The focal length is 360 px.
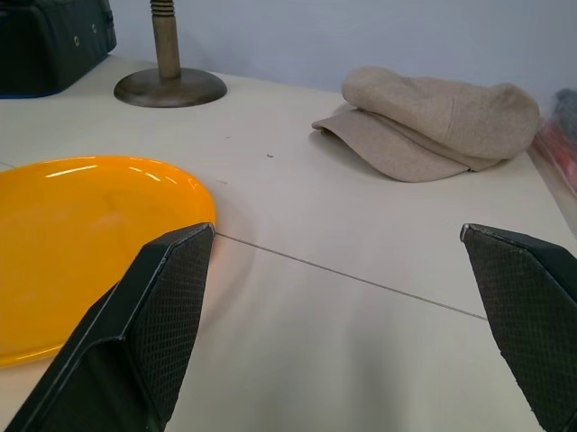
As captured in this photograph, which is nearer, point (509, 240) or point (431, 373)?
point (509, 240)

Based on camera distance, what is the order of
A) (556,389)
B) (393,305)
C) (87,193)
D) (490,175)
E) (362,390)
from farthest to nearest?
(490,175), (87,193), (393,305), (362,390), (556,389)

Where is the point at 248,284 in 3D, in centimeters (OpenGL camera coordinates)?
(-2.2, -4.4, -22.4)

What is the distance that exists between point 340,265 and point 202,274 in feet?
0.537

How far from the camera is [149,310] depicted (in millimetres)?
64

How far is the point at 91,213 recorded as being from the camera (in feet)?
0.883

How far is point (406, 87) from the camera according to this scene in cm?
40.8

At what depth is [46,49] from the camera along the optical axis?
458mm

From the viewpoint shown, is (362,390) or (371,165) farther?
(371,165)

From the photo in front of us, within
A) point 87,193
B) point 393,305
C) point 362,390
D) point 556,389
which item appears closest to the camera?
point 556,389

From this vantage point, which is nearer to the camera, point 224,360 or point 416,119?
point 224,360

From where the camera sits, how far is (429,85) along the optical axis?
428 mm

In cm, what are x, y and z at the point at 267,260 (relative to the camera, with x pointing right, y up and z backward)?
(-1.1, -3.1, -24.4)

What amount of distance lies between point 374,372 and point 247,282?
0.299 feet

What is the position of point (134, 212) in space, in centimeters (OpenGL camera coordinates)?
(-11.3, 0.2, -27.1)

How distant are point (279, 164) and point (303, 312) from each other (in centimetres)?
18.9

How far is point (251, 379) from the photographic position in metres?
0.170

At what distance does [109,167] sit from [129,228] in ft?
0.254

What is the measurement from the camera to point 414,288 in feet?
0.750

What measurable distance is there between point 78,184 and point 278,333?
21.4 centimetres

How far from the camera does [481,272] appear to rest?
0.093 m

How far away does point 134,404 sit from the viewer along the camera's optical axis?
62mm

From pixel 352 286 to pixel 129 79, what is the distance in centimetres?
45.8
